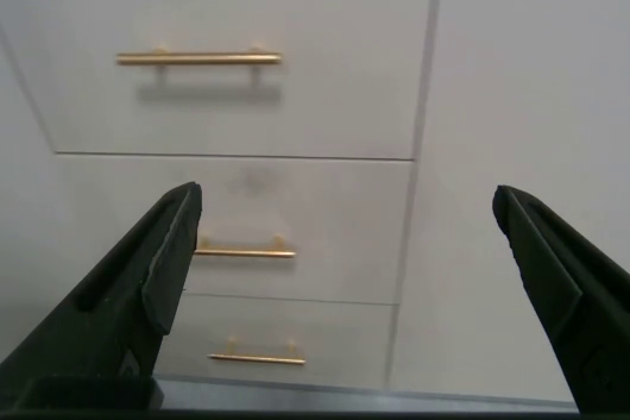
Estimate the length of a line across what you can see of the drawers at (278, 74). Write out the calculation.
Physical span ~ 37.5 cm
Opposite edges: (25, 74), (419, 74)
Span in pixels = 419 - 25 = 394 px
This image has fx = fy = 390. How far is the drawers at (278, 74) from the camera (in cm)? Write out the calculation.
Distance from the camera = focal length * physical span / span in pixels = 390 * 37.5 / 394 = 37.1 cm
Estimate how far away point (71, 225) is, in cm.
49.0
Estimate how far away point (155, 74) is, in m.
0.367
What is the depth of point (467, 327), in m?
0.578
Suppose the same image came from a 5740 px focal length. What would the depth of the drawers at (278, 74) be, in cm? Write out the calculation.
Distance from the camera = focal length * physical span / span in pixels = 5740 * 37.5 / 394 = 546.3 cm
